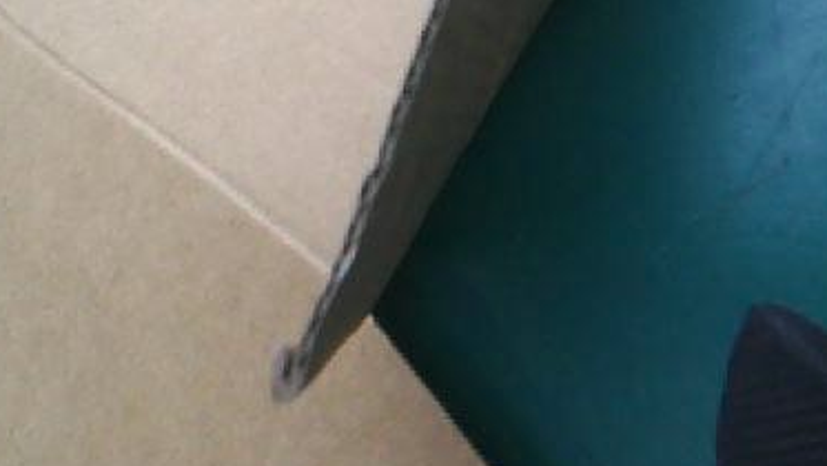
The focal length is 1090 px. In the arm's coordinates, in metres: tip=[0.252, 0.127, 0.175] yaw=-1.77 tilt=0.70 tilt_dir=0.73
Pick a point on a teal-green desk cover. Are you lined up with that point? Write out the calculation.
Teal-green desk cover: at (766, 100)
Where the gripper would land if lowered vertically: (600, 288)
Gap right in the picture ~ 0.027 m
Gap up in the picture ~ 0.033 m
Picture right, in the arm's axes = (cos(yaw), sin(yaw)) = (cos(-1.77), sin(-1.77)) = (-0.198, -0.980)
Picture up, in the arm's axes = (-sin(yaw), cos(yaw)) = (0.980, -0.198)
Move = gap right * picture right + gap up * picture up = 0.027 * (-0.198, -0.980) + 0.033 * (0.980, -0.198) = (0.027, -0.033) m
Target = tip + move = (0.252, 0.127) + (0.027, -0.033) = (0.279, 0.094) m
Distance to move = sqrt(0.027**2 + (-0.033)**2) = 0.043 m
Lined up (within 0.02 m)? 0.043 >= 0.02, so no
